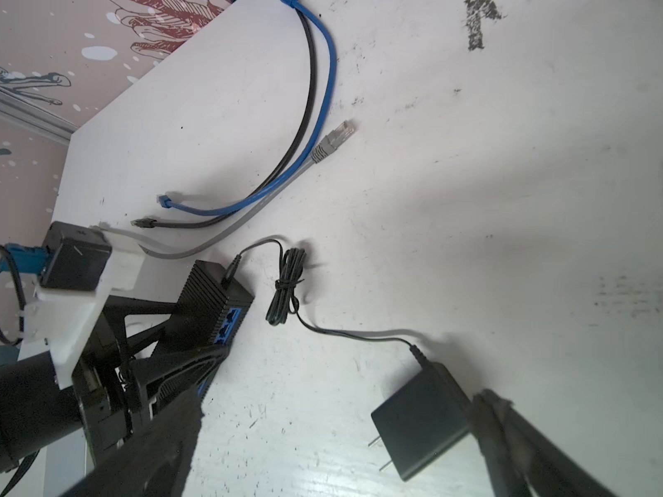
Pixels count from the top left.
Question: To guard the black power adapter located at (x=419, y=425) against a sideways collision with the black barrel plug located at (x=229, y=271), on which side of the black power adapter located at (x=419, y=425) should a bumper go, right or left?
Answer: left

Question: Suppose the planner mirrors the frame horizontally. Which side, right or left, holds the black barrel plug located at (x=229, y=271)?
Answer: right

